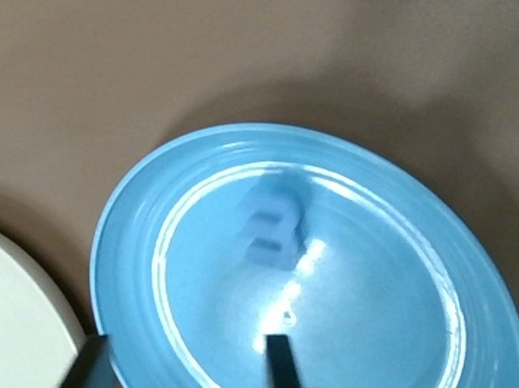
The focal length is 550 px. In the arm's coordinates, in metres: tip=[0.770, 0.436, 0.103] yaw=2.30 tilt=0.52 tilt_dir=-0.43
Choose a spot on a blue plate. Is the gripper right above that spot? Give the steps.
Blue plate: at (253, 230)
Spot straight below the gripper: (291, 238)
Gap right in the image ≈ -0.019 m
Gap up in the image ≈ 0.000 m
Image right, in the arm's axes = (cos(yaw), sin(yaw)) = (cos(2.30), sin(2.30)) = (-0.666, 0.746)
Image up, in the arm's axes = (-sin(yaw), cos(yaw)) = (-0.746, -0.666)
Move = gap right × image right + gap up × image up = -0.019 × (-0.666, 0.746) + 0.000 × (-0.746, -0.666) = (0.013, -0.014) m
Goal = tip + move = (0.770, 0.436) + (0.013, -0.014) = (0.783, 0.422) m
Length of the move = √(0.013² + (-0.014)²) = 0.019 m
Lined up (within 0.02 m)? 0.019 < 0.02, so yes
